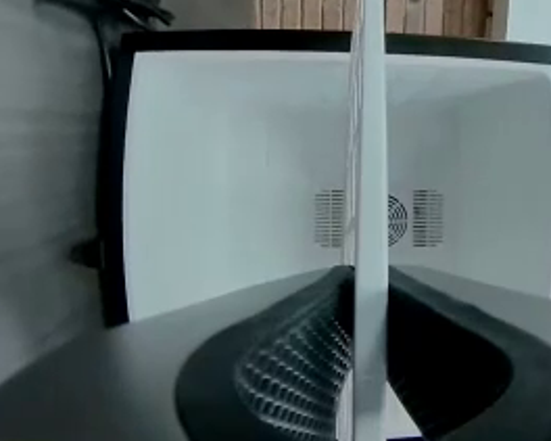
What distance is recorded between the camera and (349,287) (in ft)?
0.350

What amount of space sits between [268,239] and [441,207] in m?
0.264

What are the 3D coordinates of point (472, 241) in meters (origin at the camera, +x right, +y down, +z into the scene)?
(0.266, 0.043, 0.392)

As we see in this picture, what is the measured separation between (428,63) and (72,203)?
34.9 centimetres

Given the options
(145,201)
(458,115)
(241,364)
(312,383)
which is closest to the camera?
(241,364)

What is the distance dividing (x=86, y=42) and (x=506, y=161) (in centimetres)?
45.6

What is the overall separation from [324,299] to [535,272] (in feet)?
0.935

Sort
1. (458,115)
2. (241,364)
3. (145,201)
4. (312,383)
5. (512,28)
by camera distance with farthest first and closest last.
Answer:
(512,28)
(458,115)
(145,201)
(312,383)
(241,364)

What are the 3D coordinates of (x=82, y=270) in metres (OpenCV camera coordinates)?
(-0.189, 0.057, 0.314)

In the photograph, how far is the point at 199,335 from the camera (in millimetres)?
82

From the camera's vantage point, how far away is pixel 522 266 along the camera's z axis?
276mm

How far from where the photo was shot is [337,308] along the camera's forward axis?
10.4 centimetres

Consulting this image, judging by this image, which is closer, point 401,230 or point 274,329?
point 274,329

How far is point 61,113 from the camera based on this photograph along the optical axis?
0.257 m

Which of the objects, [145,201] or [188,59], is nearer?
[188,59]

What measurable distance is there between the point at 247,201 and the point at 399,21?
0.625 meters

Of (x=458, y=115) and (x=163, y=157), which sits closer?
(x=163, y=157)

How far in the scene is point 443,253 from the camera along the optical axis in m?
0.445

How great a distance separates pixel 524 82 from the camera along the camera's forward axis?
0.222m

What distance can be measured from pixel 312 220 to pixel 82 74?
345mm

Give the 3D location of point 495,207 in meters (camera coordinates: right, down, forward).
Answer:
(0.258, 0.000, 0.322)

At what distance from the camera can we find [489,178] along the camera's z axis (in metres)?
0.331

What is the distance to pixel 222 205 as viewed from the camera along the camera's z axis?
0.493 m
